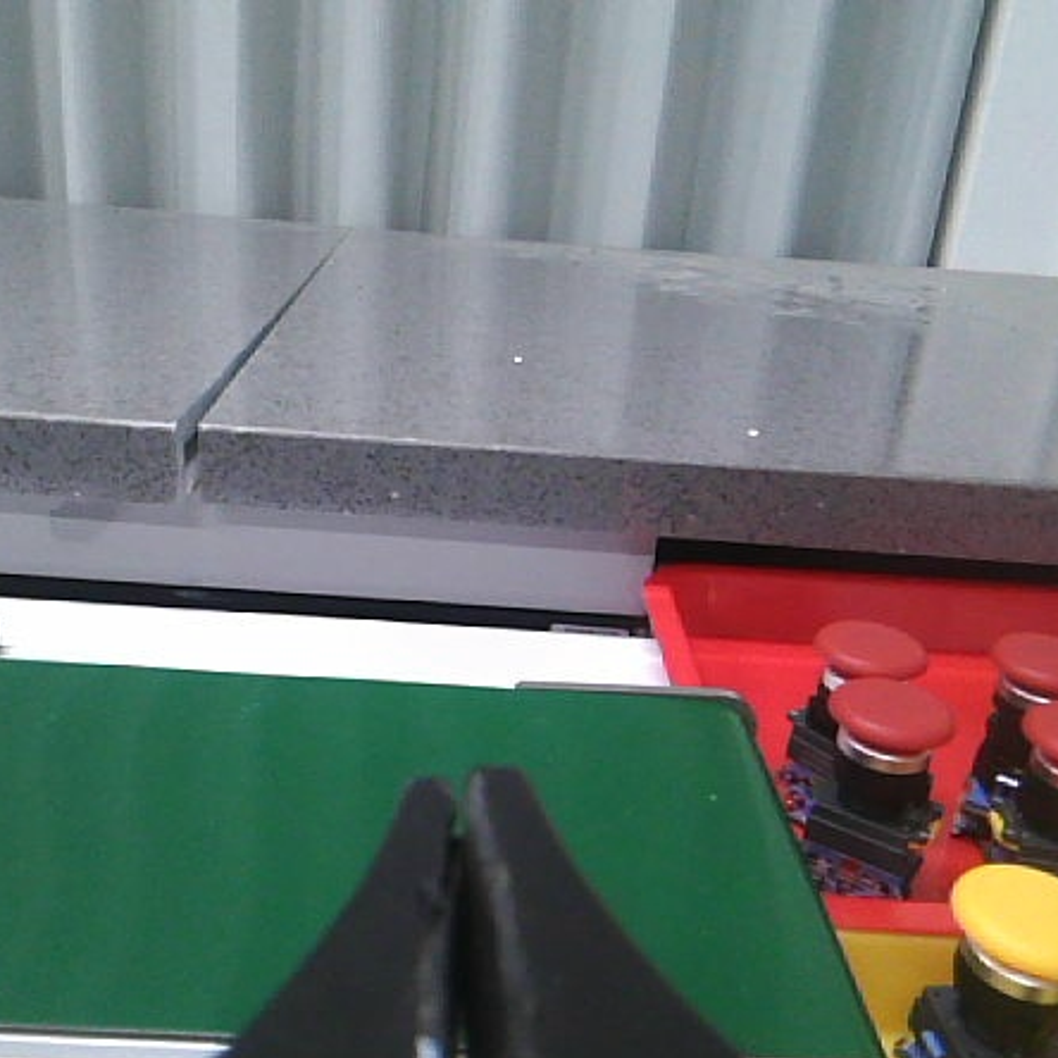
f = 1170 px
The red button located at (x=890, y=716) less wide than 0.047m? (Y/N)
Y

From the camera, how far is the red button located at (x=890, y=716)? [metres] Answer in a sentence.
The depth of the red button located at (x=890, y=716) is 0.367m.

